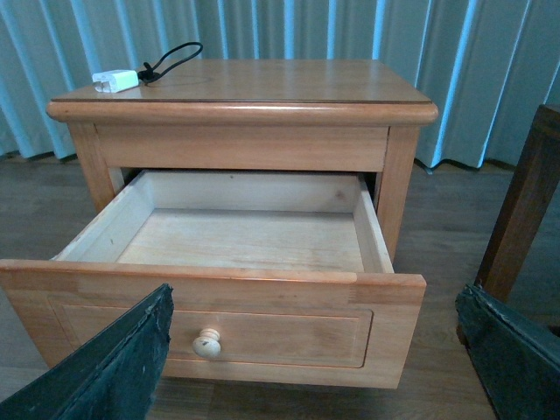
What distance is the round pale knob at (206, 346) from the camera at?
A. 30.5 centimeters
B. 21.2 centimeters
A
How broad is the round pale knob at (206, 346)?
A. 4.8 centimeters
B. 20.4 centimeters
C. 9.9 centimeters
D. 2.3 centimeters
D
